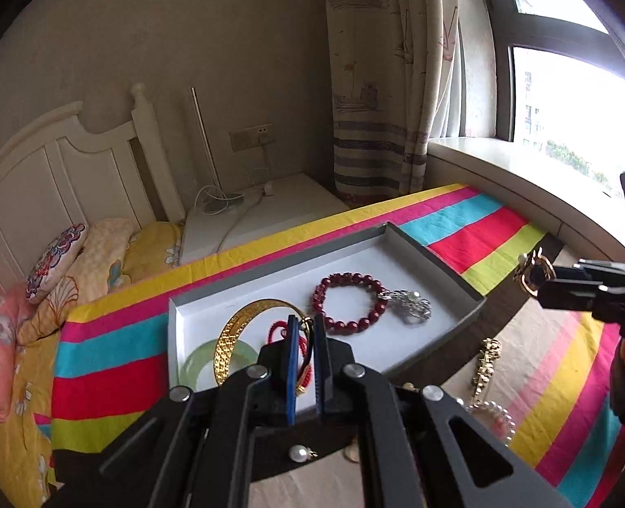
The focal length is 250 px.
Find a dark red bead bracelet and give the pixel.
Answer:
(348, 299)

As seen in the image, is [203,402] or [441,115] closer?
[203,402]

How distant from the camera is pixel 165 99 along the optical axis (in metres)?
0.674

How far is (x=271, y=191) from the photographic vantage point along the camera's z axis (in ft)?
2.842

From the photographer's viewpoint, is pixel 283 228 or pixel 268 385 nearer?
pixel 268 385

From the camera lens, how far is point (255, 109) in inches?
32.84

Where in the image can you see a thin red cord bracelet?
(303, 374)

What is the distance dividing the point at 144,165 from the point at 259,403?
39.19 inches

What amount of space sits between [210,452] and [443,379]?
197 mm

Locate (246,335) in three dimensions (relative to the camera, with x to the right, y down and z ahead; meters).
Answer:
(-0.065, 0.080, 0.234)

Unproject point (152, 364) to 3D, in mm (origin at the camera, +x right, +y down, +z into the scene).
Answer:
(-170, 118, 210)

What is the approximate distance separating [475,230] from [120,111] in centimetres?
111.5

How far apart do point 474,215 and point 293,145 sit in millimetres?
791

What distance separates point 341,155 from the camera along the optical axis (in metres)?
0.766

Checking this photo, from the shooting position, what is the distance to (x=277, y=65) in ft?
2.496

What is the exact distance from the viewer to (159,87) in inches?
25.22

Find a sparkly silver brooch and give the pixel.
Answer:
(411, 305)

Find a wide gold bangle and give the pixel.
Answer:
(242, 335)

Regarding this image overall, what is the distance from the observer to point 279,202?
0.826 meters

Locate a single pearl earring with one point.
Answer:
(301, 454)

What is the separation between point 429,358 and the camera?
19.1 centimetres

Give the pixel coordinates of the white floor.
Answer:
(292, 285)

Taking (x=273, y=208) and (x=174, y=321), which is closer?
(x=174, y=321)
